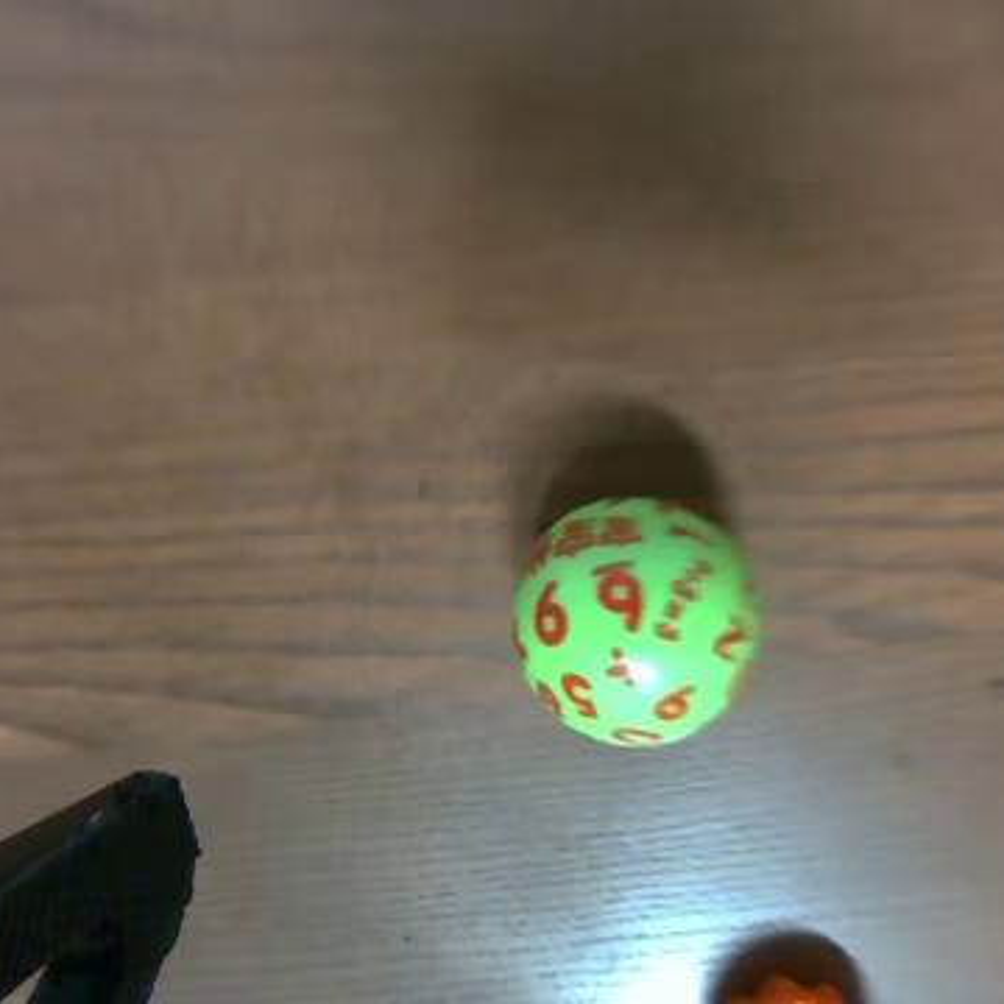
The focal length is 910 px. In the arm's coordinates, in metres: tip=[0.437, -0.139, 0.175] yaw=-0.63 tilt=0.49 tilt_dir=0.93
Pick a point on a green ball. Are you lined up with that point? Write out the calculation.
Green ball: pixel (637, 609)
Spot straight below the gripper: (595, 660)
Error right in the picture ~ 0.011 m
Error up in the picture ~ 0.013 m
Picture right, in the arm's axes = (cos(yaw), sin(yaw)) = (cos(-0.63), sin(-0.63)) = (0.808, -0.589)
Picture up, in the arm's axes = (-sin(yaw), cos(yaw)) = (0.589, 0.808)
Move = error right * picture right + error up * picture up = 0.011 * (0.808, -0.589) + 0.013 * (0.589, 0.808) = (0.017, 0.004) m
Target = tip + move = (0.437, -0.139) + (0.017, 0.004) = (0.454, -0.135) m
Distance to move = sqrt(0.017**2 + 0.004**2) = 0.017 m
Lined up (within 0.02 m)? 0.017 < 0.02, so yes
